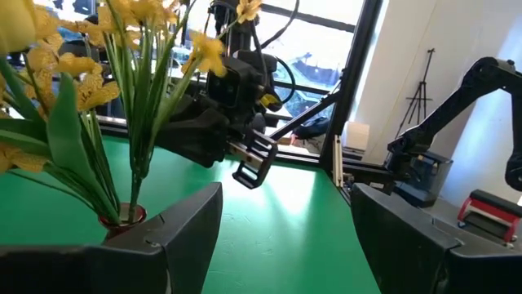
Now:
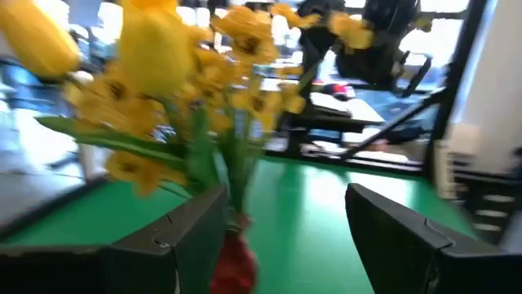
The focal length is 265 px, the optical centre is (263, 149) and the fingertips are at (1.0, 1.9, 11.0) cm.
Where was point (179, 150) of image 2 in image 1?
[41, 131]
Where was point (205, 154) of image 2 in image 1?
[76, 137]
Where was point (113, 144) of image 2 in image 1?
out of view
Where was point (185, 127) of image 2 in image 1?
[43, 102]
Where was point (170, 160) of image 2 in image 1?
[26, 142]
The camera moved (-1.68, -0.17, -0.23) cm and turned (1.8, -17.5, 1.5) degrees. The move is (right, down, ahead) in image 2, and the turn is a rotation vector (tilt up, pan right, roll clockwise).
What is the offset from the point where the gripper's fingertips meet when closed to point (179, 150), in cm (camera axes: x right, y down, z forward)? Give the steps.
Match in image 1: (41, 131)
Lens distortion: small
Corrected for the turn = (41, 131) rotated by (-1.8, 17.5, -1.5) degrees = (153, 146)
Disparity in x = 153 - 179 = -26 px
Pixels from centre = 153 - 263 = -110 px
Depth = (focal length × move right - pixels from centre × move ahead) / disparity = (265 × (-1.68) - (-110) × (-0.23)) / (-26) = (-445.2 - 25.3) / (-26) = -470.5 / (-26) = 18.1 cm
Right of the camera = (x - centre x) × depth / focal length = (179 - 263) × 18.1 / 265 = -5.7 cm
Down from the camera = (y - centre y) × depth / focal length = (150 - 149) × 18.1 / 265 = 0.1 cm
From the fingertips = (right, down, depth) - fingertips = (-5.7, 0.1, 18.1) - (1.0, 1.9, 11.0) = (-6.7, -1.8, 7.1) cm
Between the fingers? no
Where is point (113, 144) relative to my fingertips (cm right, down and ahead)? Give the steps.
Match in image 1: out of view, so can't triangulate
Estimated depth ≈ 15.8 cm
Right of the camera = (x - centre x) × depth / focal length = (113 - 263) × 15.8 / 265 = -8.9 cm
Down from the camera = (y - centre y) × depth / focal length = (144 - 149) × 15.8 / 265 = -0.3 cm
From the fingertips = (right, down, depth) - fingertips = (-8.9, -0.3, 15.8) - (1.0, 1.9, 11.0) = (-9.9, -2.2, 4.8) cm
Between the fingers? no
